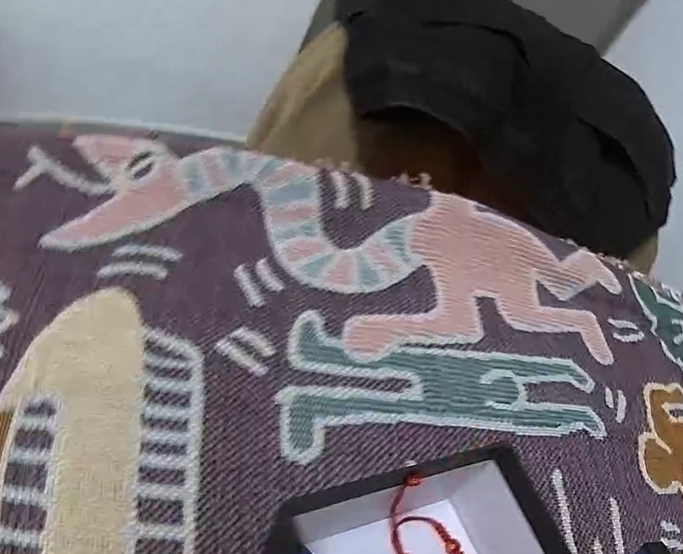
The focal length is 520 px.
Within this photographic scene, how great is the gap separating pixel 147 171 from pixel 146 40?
133.6 cm

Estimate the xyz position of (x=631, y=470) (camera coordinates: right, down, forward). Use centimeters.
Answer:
(19.4, 12.6, 29.2)

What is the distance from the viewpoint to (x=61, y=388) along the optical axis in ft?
0.733

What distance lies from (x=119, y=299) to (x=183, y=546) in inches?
5.51

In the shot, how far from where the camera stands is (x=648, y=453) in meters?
0.309

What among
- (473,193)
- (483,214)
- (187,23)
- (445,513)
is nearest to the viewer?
(445,513)

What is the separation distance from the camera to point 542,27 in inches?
22.25

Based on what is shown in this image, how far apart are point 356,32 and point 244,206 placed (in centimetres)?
25.8

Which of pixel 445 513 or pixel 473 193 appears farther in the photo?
pixel 473 193

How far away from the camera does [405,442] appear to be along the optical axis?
0.258 meters

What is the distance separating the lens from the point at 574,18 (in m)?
1.404

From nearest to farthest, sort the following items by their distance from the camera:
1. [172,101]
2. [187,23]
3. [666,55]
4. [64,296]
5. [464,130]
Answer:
[64,296] → [464,130] → [666,55] → [187,23] → [172,101]

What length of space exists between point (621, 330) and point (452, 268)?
17.3 centimetres

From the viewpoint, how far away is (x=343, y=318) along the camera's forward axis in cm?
31.1

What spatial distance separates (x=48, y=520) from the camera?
0.580 feet

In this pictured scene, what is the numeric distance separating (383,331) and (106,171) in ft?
0.724

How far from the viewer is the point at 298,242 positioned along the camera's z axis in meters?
0.349

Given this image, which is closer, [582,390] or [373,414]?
[373,414]

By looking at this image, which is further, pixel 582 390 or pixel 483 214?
pixel 483 214

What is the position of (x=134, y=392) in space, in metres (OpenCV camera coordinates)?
(-0.103, 0.049, 0.235)

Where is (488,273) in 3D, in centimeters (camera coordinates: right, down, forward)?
(11.1, -0.4, 38.7)

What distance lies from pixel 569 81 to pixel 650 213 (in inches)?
7.63

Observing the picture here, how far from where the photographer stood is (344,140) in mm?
526
